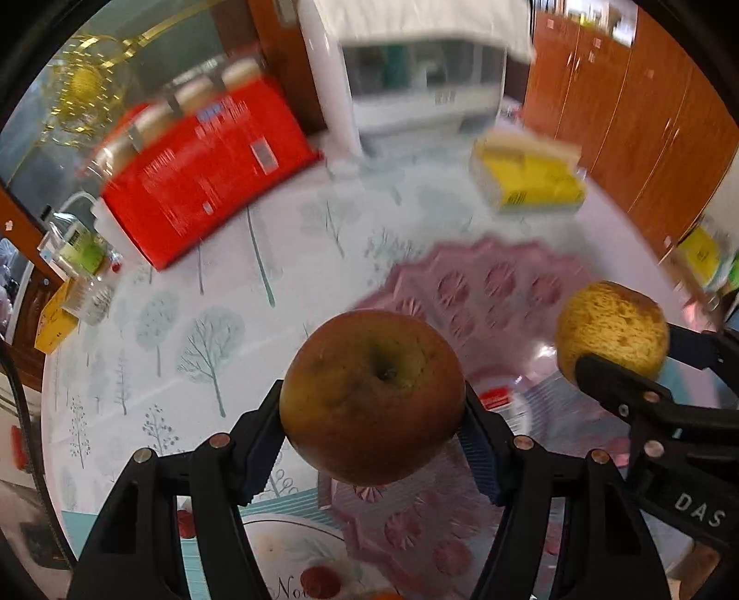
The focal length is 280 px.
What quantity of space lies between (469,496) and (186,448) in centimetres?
26.6

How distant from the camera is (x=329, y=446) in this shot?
0.078 metres

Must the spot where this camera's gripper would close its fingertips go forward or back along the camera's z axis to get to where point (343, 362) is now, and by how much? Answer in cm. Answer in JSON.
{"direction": "back", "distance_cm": 4.4}

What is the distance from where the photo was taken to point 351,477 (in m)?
0.081

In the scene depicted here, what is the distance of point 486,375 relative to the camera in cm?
22.1

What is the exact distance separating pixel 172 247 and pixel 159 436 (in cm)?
23.4

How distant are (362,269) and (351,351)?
20.5 cm

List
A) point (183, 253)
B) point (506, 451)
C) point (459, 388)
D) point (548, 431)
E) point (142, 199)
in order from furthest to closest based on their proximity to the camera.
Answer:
point (183, 253), point (142, 199), point (548, 431), point (459, 388), point (506, 451)

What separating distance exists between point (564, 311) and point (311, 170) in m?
0.375

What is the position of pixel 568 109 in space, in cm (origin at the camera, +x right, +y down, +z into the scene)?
(122.3, -124.4, 105.5)

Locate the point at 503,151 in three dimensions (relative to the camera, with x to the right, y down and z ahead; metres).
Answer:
(0.151, -0.180, 0.253)

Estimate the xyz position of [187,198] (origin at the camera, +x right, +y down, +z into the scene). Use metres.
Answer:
(-0.222, -0.142, 0.279)

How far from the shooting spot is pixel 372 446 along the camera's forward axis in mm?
76

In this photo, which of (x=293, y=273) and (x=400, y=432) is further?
(x=293, y=273)

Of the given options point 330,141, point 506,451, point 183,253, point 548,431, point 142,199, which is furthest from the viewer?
point 330,141

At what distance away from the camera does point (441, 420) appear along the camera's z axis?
83mm

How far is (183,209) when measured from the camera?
0.283 m

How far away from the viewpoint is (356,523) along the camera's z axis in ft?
0.437

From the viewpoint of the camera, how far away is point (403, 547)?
0.132 meters

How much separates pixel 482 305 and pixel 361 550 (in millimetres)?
197

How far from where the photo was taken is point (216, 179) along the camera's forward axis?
289mm

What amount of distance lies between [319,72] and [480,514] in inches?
19.31

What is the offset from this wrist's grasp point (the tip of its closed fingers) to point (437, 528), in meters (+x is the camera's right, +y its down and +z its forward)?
(0.048, 0.114, 0.020)

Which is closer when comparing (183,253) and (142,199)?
(142,199)

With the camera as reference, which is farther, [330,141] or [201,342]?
[330,141]

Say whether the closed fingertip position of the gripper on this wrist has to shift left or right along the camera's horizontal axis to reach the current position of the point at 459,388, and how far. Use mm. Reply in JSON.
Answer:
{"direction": "right", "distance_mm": 32}

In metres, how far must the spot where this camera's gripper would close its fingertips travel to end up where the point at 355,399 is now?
0.053
